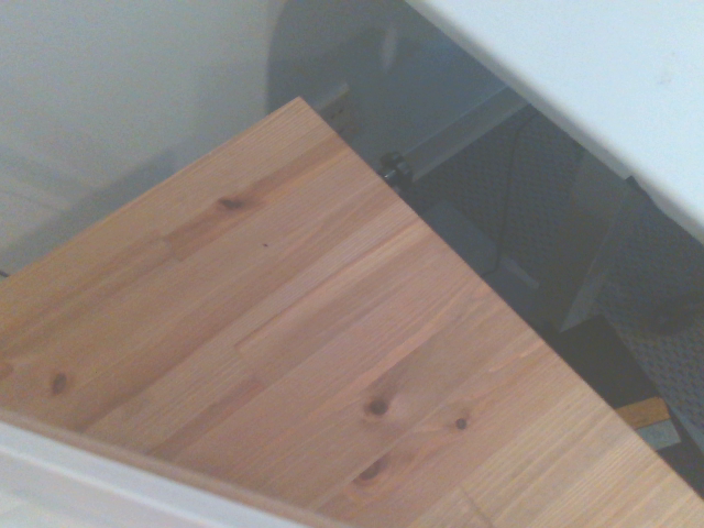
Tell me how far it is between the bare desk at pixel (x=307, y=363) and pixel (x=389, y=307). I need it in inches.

about 3.1 inches

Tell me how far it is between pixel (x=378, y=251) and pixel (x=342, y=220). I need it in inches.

about 1.8 inches

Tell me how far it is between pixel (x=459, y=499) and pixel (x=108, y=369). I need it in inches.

about 11.1 inches

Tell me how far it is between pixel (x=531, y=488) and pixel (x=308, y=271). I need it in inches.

about 9.3 inches

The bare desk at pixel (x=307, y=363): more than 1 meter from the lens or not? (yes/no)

no

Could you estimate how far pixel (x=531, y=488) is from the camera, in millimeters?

about 449 millimeters

